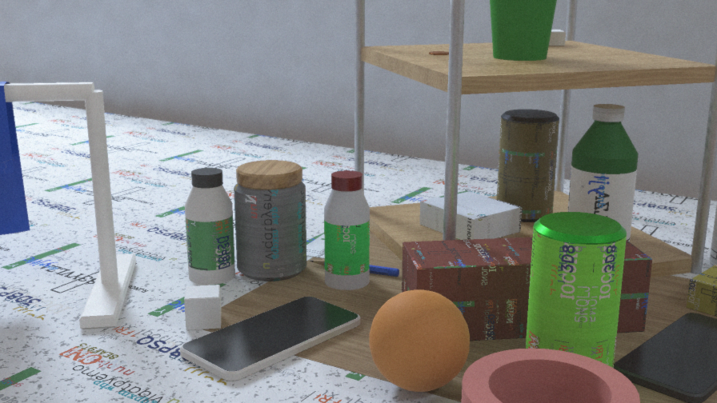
distance from camera to the can seen at [576, 284] in cm? 58.6 cm
Tell me: the point at [542, 388] or the bottle seen at [346, 233], which is nearer the camera? the point at [542, 388]
which of the jar seen at [270, 220] and the point at [188, 169] does the camera see from farther away the point at [188, 169]
Along the viewing direction, how far away is the block seen at [202, 307] in cm? 70.8 cm
Depth comparison between the point at [342, 229] and the point at [487, 172]: which is farther? the point at [487, 172]
How far from the camera would you say the point at [334, 205] is in cm? 78.5 cm
Not the pixel distance, the real one: how far is the can seen at [576, 284] from the jar seen at [270, 220] in cm? 32.2 cm
Can you estimate how far the point at [487, 172] is from the block seen at [202, 307] in cm? 64.6 cm
